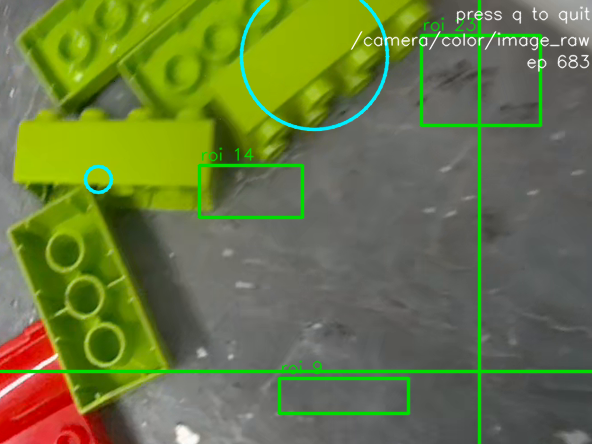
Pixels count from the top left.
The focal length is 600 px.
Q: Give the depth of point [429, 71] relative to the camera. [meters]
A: About 0.226 meters from the camera.
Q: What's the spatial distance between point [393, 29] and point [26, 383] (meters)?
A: They're about 0.154 meters apart.
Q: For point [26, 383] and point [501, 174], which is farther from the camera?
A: Point [501, 174] is further away.
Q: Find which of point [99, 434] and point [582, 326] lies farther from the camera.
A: Point [582, 326], by depth.
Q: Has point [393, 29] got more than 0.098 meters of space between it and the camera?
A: Yes
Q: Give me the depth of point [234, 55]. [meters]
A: Somewhere near 0.212 meters.
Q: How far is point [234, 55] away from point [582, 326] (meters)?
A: ~0.130 meters
